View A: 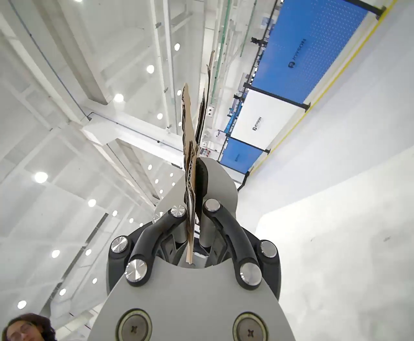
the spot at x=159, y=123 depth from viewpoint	516 cm
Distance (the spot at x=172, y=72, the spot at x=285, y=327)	513 cm
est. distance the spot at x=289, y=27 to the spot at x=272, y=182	225 cm
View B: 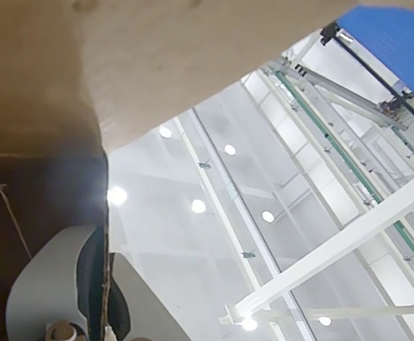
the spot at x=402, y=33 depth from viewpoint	325 cm
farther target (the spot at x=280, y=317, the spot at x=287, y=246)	The spot at x=287, y=246
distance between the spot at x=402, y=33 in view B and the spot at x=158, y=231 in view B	333 cm
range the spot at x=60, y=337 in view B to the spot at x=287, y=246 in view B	558 cm
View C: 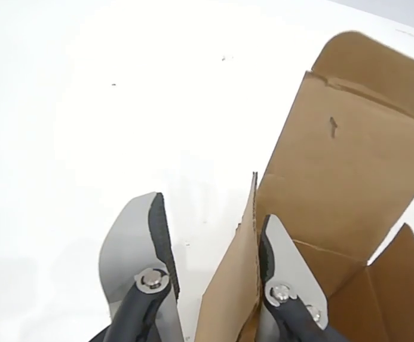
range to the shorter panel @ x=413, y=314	11 cm
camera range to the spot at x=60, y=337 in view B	8 cm
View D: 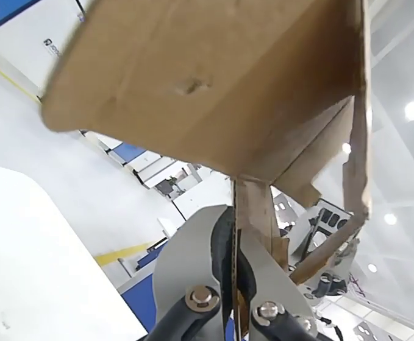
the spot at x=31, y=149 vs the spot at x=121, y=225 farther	The spot at x=121, y=225
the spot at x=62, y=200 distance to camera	282 cm
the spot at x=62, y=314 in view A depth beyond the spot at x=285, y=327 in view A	388 cm
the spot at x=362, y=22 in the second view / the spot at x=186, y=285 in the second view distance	323 cm
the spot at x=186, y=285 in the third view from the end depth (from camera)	467 cm
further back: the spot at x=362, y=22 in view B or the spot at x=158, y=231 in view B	The spot at x=158, y=231 in view B
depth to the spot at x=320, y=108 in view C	13 cm
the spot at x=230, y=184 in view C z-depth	24 cm
